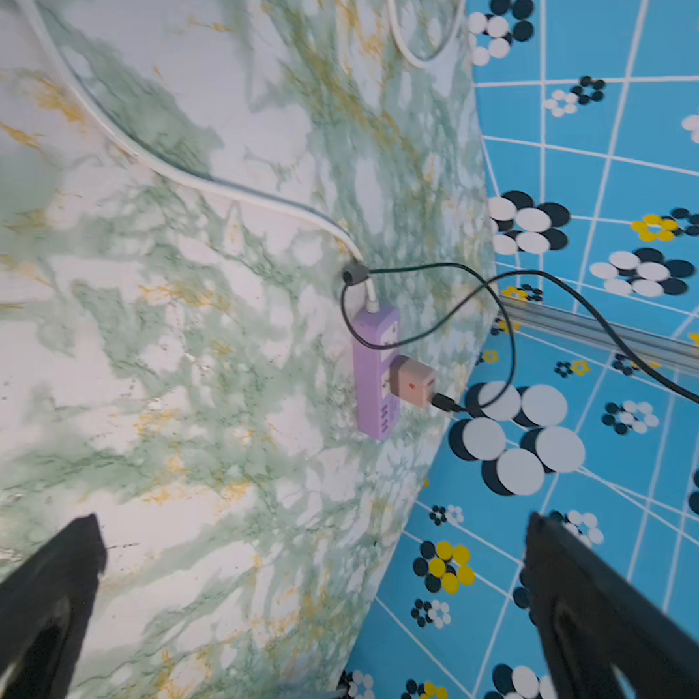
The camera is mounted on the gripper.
[INFO] side shift to align with the purple power strip (cm; use signs: + is left): -7.5
